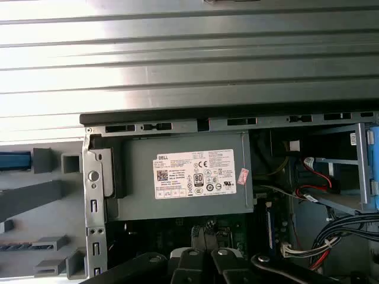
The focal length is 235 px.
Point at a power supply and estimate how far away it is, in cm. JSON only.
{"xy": [184, 178], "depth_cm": 22.2}
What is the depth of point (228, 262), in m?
0.102
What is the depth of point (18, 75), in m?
0.377
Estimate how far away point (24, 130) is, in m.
0.375
